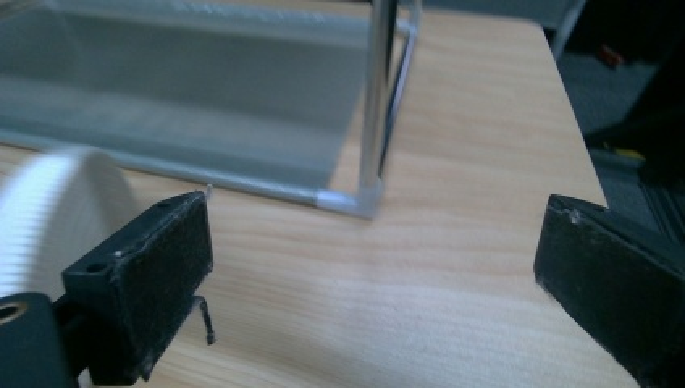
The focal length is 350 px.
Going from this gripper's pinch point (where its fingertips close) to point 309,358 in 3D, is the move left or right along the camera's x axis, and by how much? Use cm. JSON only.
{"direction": "left", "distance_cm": 2.3}

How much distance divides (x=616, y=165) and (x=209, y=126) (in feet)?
3.767

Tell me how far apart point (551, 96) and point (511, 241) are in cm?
17.4

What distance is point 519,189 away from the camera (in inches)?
8.94

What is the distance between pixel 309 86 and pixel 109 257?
25.9 centimetres

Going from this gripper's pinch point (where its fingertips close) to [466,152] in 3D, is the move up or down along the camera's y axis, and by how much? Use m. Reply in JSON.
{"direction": "up", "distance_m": 0.036}

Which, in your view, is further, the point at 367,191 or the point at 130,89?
the point at 130,89

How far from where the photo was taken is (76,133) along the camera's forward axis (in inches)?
9.92

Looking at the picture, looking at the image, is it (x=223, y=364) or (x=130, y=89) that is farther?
(x=130, y=89)

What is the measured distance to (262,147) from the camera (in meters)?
0.246

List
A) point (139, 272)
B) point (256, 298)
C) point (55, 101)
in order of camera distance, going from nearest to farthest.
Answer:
point (139, 272) → point (256, 298) → point (55, 101)

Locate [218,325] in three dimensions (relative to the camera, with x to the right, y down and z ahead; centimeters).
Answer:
(-5.8, 6.2, 16.4)

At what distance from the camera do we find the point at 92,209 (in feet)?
0.482

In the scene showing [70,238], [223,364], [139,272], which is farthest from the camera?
[223,364]

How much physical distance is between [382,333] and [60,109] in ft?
0.963

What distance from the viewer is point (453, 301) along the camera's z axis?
174mm

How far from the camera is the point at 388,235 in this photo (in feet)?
0.658

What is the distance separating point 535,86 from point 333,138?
195mm

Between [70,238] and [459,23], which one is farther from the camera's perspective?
[459,23]

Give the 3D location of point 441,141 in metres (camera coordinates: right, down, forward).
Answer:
(0.073, -0.038, 0.258)

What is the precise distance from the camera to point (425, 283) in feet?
0.591

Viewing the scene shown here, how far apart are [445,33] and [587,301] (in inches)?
14.27

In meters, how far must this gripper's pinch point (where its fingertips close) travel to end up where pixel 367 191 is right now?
0.081

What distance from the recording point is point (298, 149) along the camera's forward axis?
0.244 metres

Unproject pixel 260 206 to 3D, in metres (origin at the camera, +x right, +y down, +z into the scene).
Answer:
(-0.049, 0.008, 0.213)

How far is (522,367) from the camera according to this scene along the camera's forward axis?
15.3 centimetres

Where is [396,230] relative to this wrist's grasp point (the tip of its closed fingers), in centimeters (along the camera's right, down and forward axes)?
(2.3, 1.5, 9.1)
